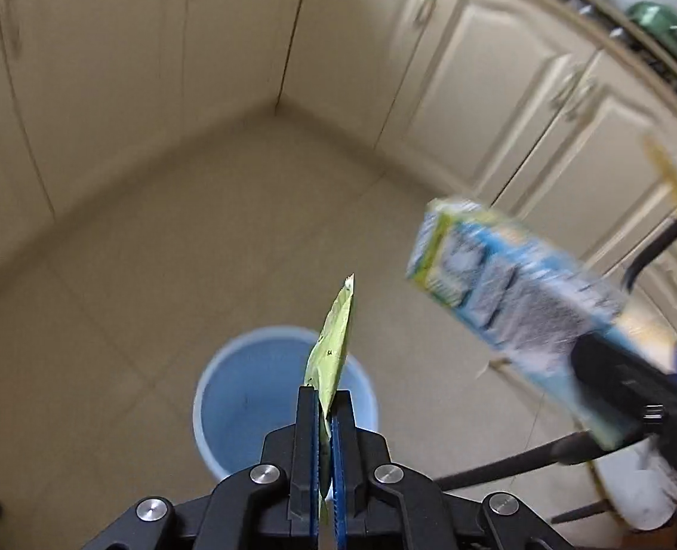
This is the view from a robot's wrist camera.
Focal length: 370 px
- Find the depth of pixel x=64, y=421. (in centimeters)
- ~58.2 centimeters
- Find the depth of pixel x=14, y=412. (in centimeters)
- ~54.6 centimeters
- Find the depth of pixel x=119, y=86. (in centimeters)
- ~70.4 centimeters
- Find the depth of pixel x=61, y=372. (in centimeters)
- ~63.7 centimeters
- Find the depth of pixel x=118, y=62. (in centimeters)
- ~64.7 centimeters
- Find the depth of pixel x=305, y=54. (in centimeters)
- ~117.5 centimeters
